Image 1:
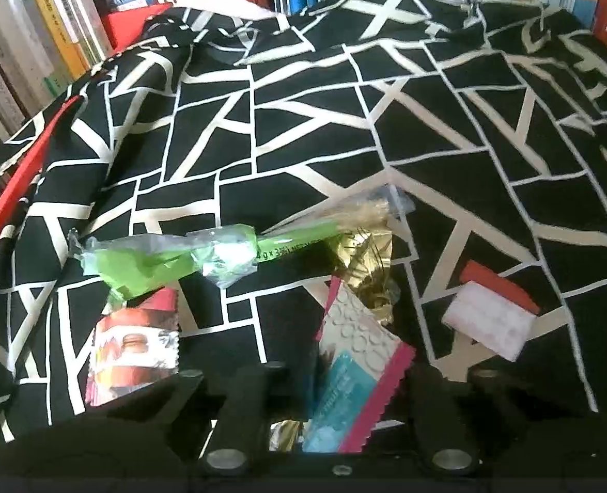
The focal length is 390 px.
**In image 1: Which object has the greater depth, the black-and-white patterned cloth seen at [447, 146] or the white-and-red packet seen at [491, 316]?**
The black-and-white patterned cloth.

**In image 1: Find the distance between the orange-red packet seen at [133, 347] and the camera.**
16.9 cm.

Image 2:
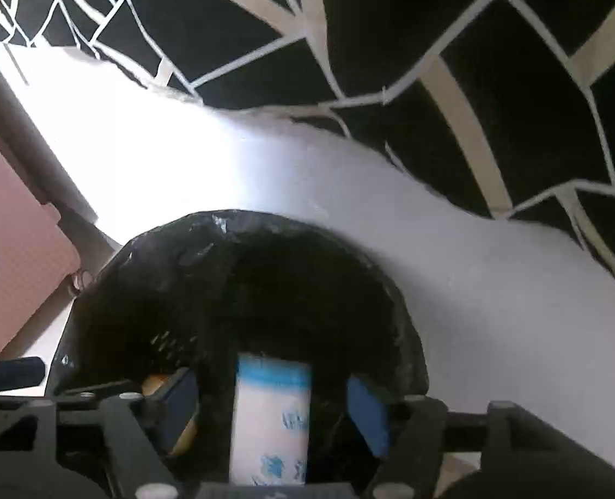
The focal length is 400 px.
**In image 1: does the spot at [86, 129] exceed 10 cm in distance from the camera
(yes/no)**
Yes.

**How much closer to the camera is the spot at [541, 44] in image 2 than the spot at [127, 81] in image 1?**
18.4 cm.

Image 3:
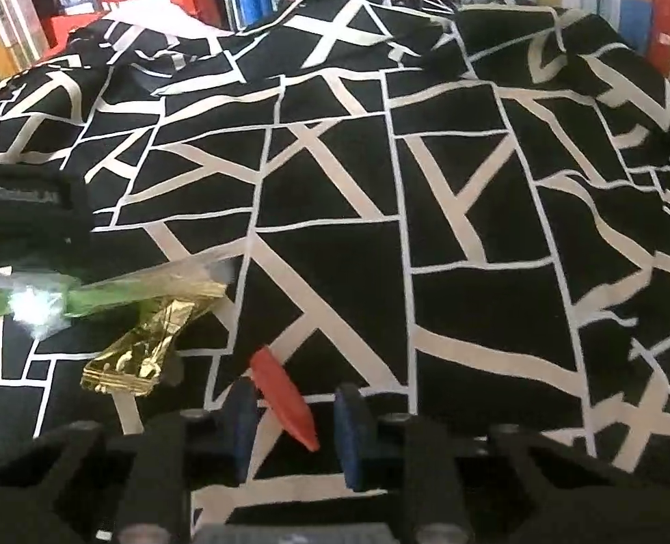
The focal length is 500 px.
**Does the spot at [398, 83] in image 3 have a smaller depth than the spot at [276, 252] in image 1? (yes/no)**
No.

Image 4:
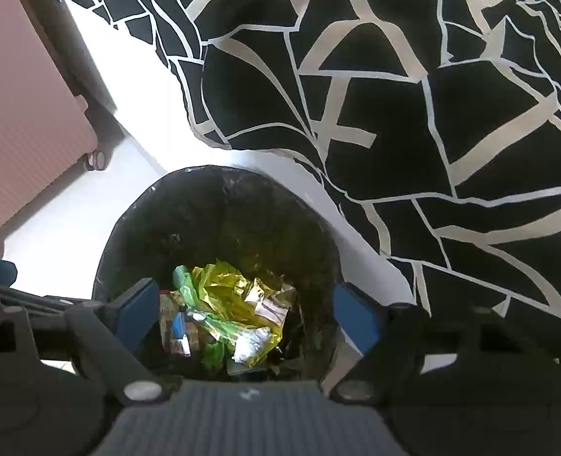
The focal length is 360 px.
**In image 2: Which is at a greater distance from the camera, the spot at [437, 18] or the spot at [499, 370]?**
The spot at [499, 370].

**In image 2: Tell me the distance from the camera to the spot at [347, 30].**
12.0 cm.

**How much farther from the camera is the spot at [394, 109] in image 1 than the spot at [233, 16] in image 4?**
7.6 cm.

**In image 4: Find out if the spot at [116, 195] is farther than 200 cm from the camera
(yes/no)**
No.

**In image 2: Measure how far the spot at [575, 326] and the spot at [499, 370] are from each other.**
9.2 cm.

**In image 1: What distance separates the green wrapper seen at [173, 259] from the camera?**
19.0 cm.

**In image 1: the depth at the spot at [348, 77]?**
29.2 cm.

